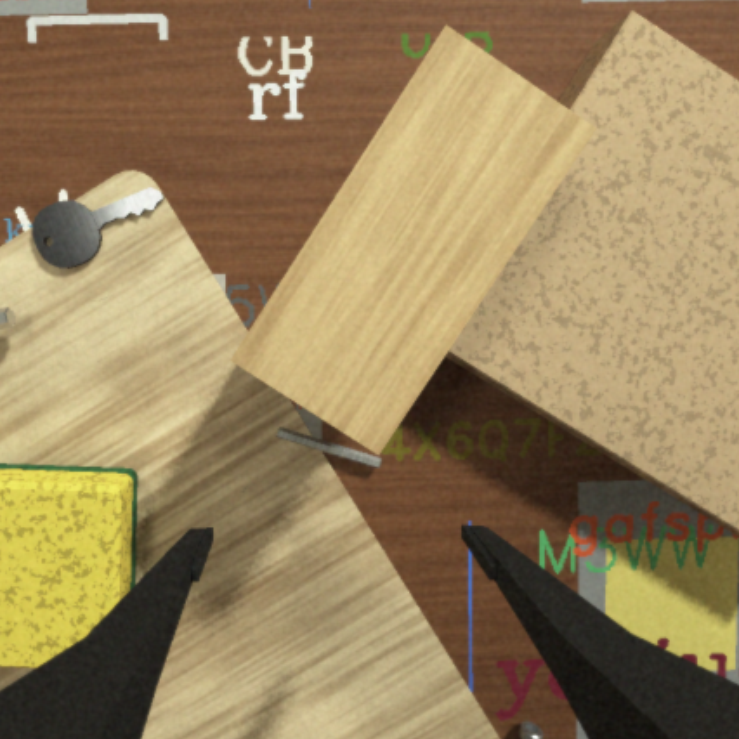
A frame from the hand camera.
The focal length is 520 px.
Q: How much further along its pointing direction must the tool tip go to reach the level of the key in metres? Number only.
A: 0.068
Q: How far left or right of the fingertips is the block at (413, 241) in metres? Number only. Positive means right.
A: +0.021
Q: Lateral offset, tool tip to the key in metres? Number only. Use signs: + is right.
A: -0.099
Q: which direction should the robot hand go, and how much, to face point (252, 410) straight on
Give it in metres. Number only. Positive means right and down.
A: (-0.031, -0.020)
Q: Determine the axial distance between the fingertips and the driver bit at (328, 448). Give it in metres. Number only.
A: 0.067
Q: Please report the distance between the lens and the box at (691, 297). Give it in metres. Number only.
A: 0.196
